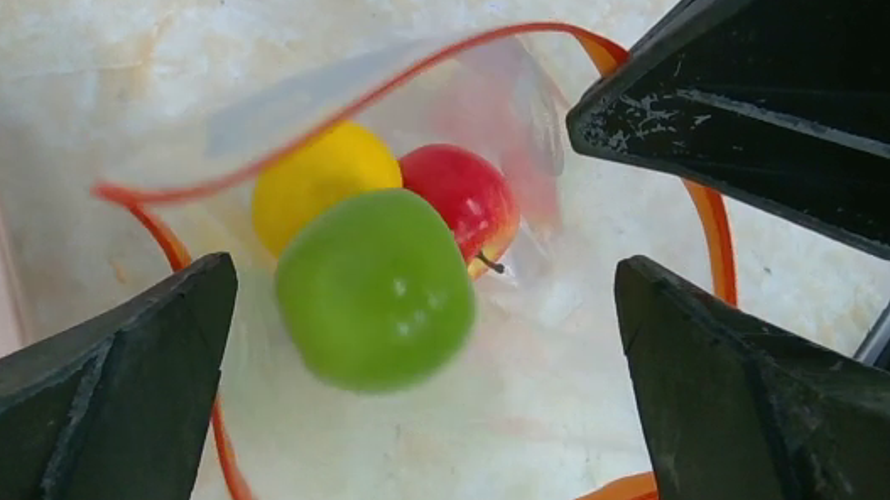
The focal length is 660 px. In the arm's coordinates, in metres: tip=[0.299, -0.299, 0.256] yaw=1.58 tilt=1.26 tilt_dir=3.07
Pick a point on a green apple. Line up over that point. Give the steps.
Green apple: pixel (374, 289)
Spot straight below the gripper: (368, 337)
Offset right in the image ≈ 0.000 m
Offset up in the image ≈ 0.016 m
Image right, in the arm's axes = (cos(yaw), sin(yaw)) = (cos(1.58), sin(1.58)) = (-0.009, 1.000)
Image up, in the arm's axes = (-sin(yaw), cos(yaw)) = (-1.000, -0.009)
Move = offset right × image right + offset up × image up = 0.000 × (-0.009, 1.000) + 0.016 × (-1.000, -0.009) = (-0.016, 0.000) m
Target = tip + move = (0.299, -0.299) + (-0.016, 0.000) = (0.283, -0.299) m
Distance to move = √((-0.016)² + 0.000²) = 0.016 m
Already lined up (within 0.02 m)? 0.016 < 0.02, so yes
